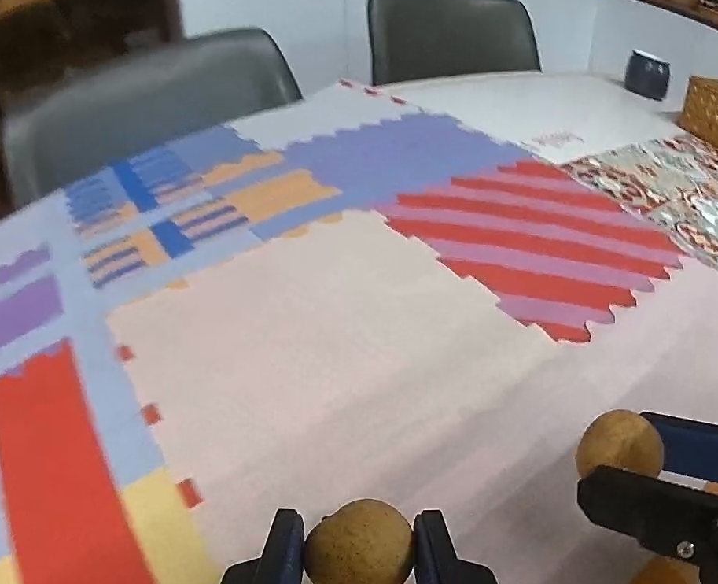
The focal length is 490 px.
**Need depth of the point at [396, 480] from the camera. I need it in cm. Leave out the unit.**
17.9

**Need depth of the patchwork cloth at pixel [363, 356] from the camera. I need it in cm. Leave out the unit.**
23.2

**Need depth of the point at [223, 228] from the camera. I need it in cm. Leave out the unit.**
33.1

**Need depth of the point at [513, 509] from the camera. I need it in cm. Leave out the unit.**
16.7

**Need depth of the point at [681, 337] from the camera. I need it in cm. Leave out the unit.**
24.5

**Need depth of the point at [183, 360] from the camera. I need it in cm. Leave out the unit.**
23.3

